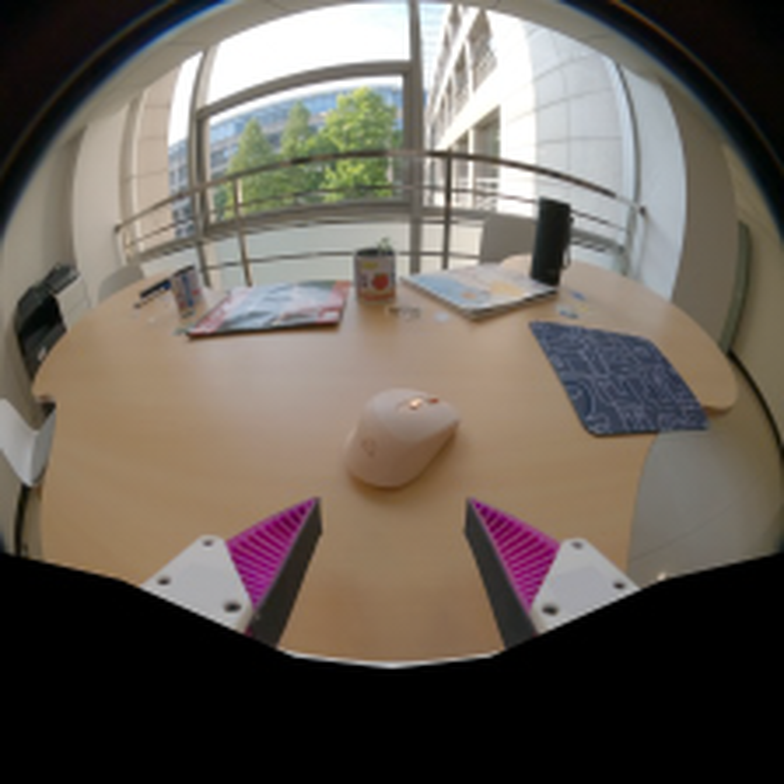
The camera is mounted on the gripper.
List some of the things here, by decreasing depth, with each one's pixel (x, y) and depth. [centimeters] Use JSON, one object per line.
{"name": "white chair", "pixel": [505, 236], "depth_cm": 123.6}
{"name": "magazine", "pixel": [491, 288], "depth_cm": 54.7}
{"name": "black cylindrical speaker", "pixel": [554, 218], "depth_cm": 53.2}
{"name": "pen cup", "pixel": [187, 285], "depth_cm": 53.0}
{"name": "magazine", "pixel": [271, 306], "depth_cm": 50.2}
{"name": "pen cup", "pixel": [372, 267], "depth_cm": 46.8}
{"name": "dark blue mouse pad", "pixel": [614, 383], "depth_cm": 33.7}
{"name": "beige computer mouse", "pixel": [393, 435], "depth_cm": 23.7}

